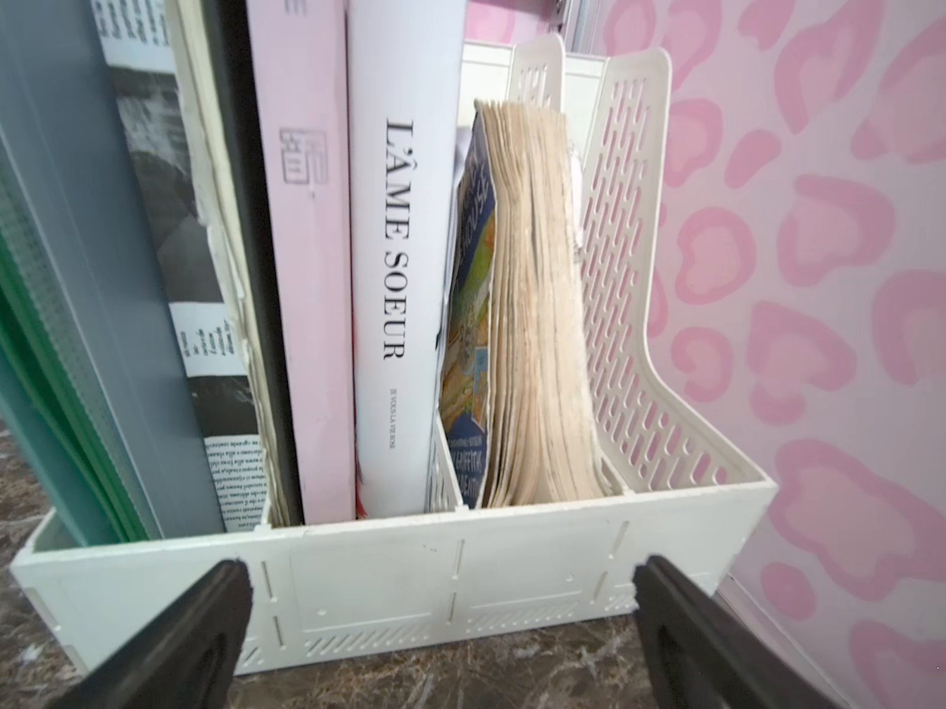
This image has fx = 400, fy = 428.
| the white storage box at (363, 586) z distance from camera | 18 centimetres |
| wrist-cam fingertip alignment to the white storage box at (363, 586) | 3 centimetres left and 7 centimetres down |
